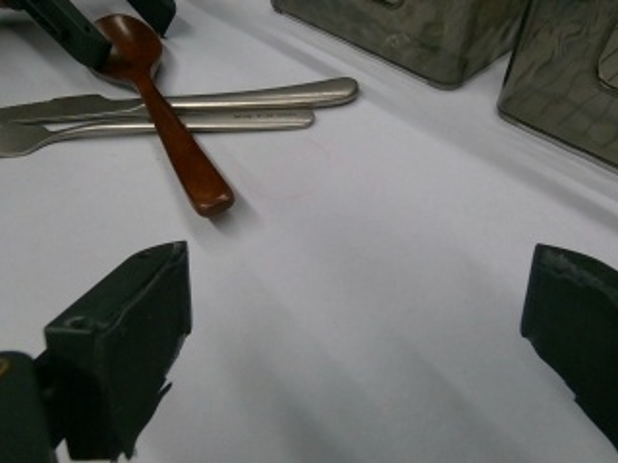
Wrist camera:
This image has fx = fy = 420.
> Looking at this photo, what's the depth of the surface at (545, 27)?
0.16 m.
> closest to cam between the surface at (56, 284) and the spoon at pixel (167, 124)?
The surface at (56, 284).
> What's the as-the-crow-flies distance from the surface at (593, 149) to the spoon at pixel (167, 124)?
0.18 m.
